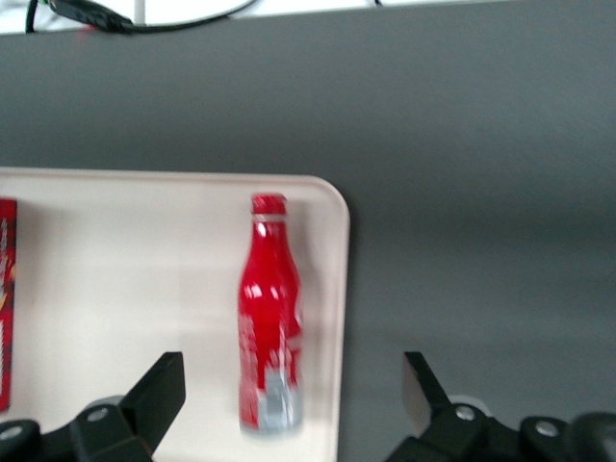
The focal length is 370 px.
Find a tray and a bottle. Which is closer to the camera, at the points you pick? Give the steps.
Tray: pixel (144, 289), depth ~ 35.1 cm
Bottle: pixel (270, 318), depth ~ 28.7 cm
Depths: 28.7 < 35.1
Closer to the camera: bottle
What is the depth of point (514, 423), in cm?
30.6
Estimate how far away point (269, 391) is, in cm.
28.7
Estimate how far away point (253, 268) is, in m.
0.294
